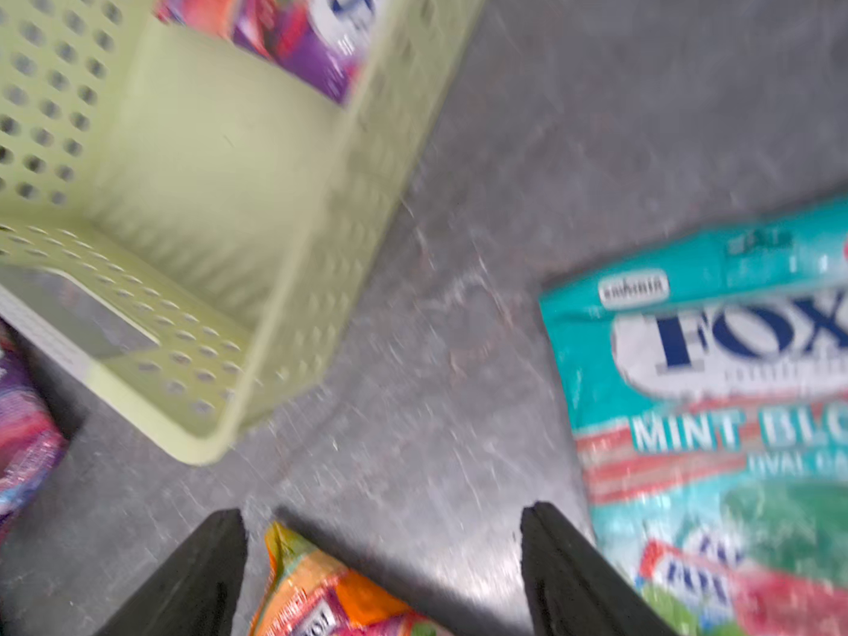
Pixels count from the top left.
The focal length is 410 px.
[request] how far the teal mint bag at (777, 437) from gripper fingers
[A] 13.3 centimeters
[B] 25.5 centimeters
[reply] [A] 13.3 centimeters
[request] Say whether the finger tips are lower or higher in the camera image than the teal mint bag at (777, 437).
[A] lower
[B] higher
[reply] [A] lower
